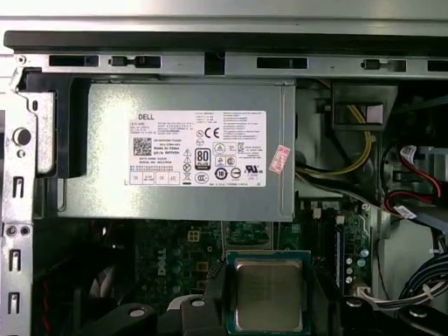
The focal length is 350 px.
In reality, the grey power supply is 7.7 cm wide.
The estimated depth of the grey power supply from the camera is 19.4 cm.
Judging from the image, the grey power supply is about 11.6 cm long.
